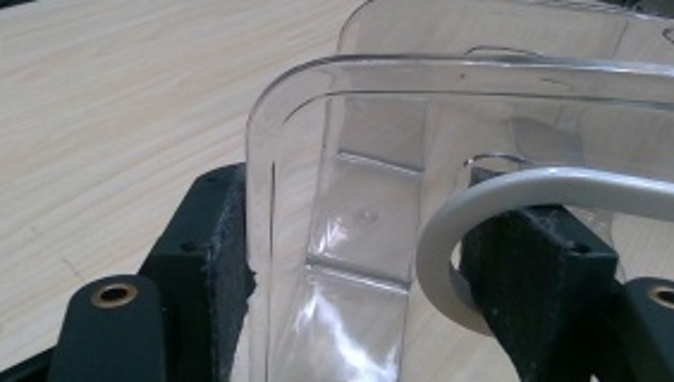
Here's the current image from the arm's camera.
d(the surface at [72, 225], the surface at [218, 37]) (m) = 0.205
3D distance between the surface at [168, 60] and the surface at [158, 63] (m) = 0.008
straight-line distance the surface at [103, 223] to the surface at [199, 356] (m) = 0.186
